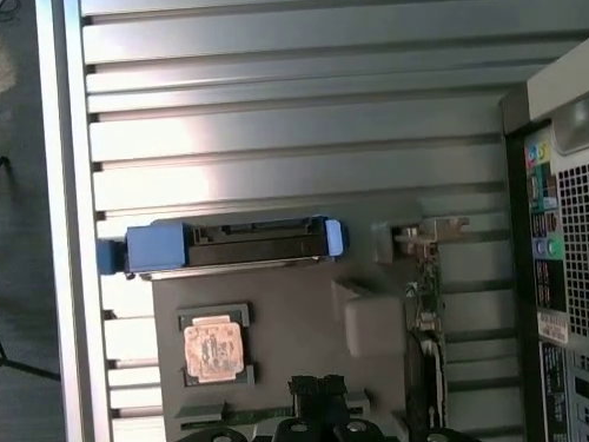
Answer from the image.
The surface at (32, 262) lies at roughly 118.9cm from the camera.
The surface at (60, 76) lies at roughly 37.6cm from the camera.
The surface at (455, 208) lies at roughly 37.7cm from the camera.
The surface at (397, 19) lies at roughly 38.0cm from the camera.
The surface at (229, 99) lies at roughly 37.7cm from the camera.
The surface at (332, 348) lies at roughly 36.0cm from the camera.
